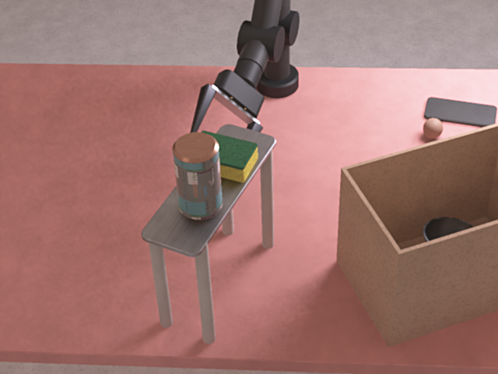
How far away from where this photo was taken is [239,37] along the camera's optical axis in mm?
1835

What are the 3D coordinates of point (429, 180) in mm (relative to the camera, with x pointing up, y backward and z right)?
(11, -1621, 303)

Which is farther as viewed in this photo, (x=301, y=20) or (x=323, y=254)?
(x=301, y=20)

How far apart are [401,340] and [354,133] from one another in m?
0.52

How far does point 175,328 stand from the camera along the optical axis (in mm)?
1585

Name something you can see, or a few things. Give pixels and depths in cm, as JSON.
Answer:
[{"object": "ball", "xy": [433, 128], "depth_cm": 188.2}]

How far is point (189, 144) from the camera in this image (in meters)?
1.38

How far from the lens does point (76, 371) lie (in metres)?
2.46

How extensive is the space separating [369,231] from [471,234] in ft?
0.51

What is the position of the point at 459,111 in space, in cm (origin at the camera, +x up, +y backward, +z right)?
(15.4, -195.6, 42.7)

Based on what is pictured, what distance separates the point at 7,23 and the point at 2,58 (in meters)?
0.22

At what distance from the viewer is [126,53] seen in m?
3.46

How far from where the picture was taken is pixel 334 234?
172.8cm

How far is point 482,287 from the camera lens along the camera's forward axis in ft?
5.03

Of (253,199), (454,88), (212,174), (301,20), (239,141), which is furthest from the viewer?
(301,20)

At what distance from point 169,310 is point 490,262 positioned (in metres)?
0.52

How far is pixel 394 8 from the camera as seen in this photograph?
3.62 meters

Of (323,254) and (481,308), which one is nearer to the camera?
(481,308)
